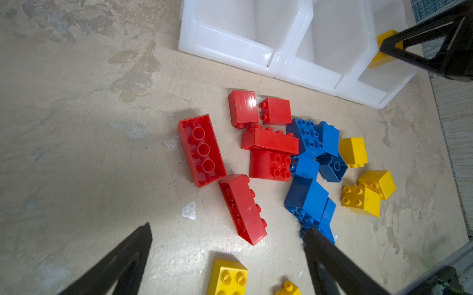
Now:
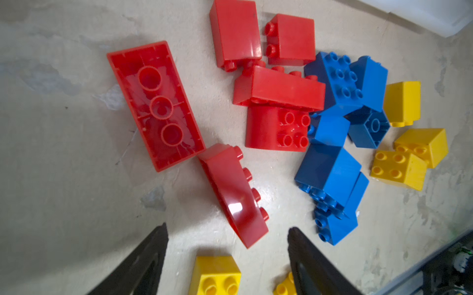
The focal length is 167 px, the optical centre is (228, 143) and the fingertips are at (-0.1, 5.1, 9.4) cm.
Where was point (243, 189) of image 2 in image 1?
[250, 202]
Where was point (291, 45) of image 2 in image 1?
[276, 114]
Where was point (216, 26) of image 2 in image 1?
[232, 104]
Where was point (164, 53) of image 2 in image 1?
[207, 120]
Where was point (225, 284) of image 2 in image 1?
[237, 277]
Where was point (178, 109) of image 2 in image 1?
[211, 150]
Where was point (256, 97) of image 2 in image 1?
[256, 145]
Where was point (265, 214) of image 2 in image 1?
[264, 223]
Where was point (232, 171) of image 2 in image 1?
[243, 190]
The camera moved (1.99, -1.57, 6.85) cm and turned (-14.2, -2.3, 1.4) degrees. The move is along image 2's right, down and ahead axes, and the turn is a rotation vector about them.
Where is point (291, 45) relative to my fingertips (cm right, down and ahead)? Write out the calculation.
In image 1: (276, 114)
Lens distortion: small, but non-square pixels can throw off triangulation
Depth ≈ 13.4 cm
Right of the camera ≈ 5.1 cm
Down from the camera ≈ -7.4 cm
From the fingertips = (right, down, depth) - fingertips = (5.1, -7.4, 13.4) - (-0.1, 5.1, 9.4) = (5.2, -12.5, 4.0) cm
Would the fingertips close on that exact spot? no
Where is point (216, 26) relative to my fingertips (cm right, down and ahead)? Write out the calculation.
In image 1: (232, 104)
Lens distortion: small
Without the rotation = (232, 104) rotated by (14.2, 2.3, -1.4) degrees = (238, 56)
Disparity in y = 56 - 26 = 30 px
Pixels from centre = 56 - 143 = -87 px
Depth = (focal length · move down - pixels from centre · move ahead) / disparity = (167 · (-1.57) - (-87) · 6.85) / 30 = (-262.19 - (-595.95)) / 30 = 333.76 / 30 = 11.1 cm
Right of the camera ≈ -0.8 cm
Down from the camera ≈ -7.3 cm
From the fingertips = (right, down, depth) - fingertips = (-0.8, -7.3, 11.1) - (-0.1, 5.1, 9.4) = (-0.7, -12.4, 1.7) cm
Would the fingertips close on that exact spot? no
